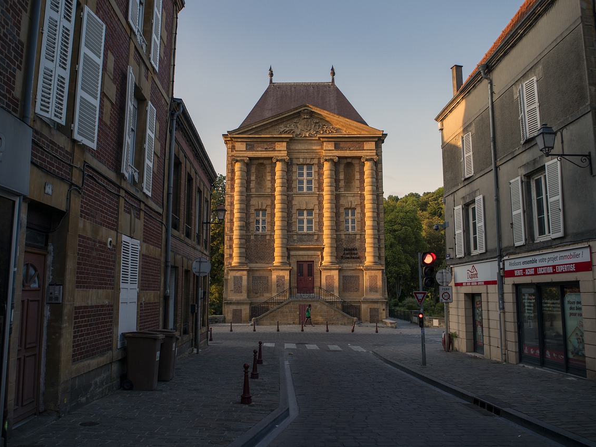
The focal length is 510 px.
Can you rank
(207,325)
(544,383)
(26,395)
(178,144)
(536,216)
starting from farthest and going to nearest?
1. (207,325)
2. (178,144)
3. (536,216)
4. (544,383)
5. (26,395)

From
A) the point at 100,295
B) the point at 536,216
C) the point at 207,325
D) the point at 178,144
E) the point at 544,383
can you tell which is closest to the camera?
the point at 100,295

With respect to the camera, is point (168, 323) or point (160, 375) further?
point (168, 323)

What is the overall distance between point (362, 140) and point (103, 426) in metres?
37.0

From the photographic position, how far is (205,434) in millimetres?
6779

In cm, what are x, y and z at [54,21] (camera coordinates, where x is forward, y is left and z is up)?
(713, 338, 281)

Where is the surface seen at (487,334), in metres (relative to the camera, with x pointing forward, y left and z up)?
(16.01, -5.98, -3.50)

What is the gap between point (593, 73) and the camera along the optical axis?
11343 millimetres

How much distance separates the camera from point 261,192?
138 feet

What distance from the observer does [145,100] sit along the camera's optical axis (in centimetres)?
1178

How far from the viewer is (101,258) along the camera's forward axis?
30.1 feet

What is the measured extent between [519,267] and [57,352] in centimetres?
1163

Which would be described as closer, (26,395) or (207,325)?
(26,395)

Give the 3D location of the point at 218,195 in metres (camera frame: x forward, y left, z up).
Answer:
(55.53, 8.60, 3.08)

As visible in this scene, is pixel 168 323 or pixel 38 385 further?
pixel 168 323

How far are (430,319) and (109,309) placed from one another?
3175 centimetres

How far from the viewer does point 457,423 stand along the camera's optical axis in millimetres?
7845

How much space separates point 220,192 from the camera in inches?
2191

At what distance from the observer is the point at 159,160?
1348 cm

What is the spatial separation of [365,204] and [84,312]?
113 ft

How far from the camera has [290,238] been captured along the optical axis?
41.3m

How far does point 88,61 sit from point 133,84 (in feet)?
8.27

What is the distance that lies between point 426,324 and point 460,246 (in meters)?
21.4
